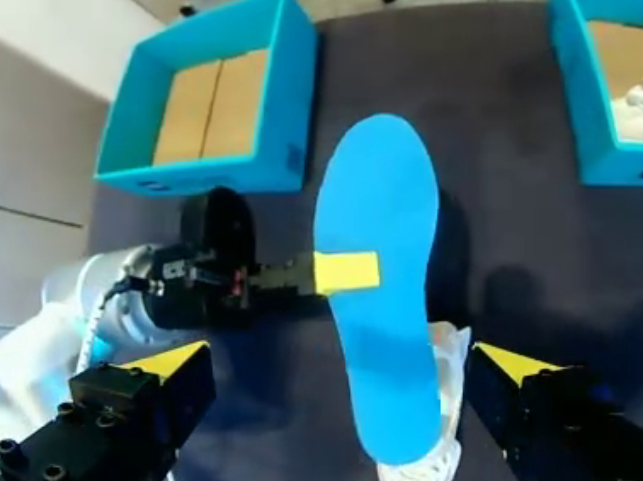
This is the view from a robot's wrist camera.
Q: Determine the distance from the shoe at (431, 475) to the insole at (386, 293). A rough figure will do.
A: 27 centimetres.
Q: In this image, which is closer: the shoe or the insole?
A: The insole.
Q: What's the grasp width for the insole? A rough figure will do.
A: 7 centimetres.
